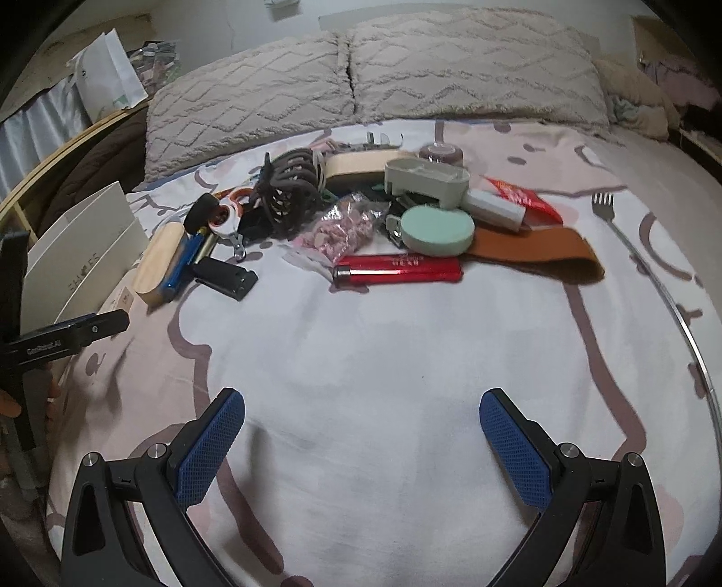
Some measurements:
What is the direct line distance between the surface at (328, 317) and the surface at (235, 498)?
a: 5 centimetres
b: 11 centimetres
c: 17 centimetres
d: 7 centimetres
b
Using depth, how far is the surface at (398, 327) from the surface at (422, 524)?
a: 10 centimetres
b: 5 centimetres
a
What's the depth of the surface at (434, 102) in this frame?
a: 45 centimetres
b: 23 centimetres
a
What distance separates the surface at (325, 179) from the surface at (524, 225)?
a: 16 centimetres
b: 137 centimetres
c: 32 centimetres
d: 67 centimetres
a
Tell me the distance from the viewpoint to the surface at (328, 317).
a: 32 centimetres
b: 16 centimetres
b
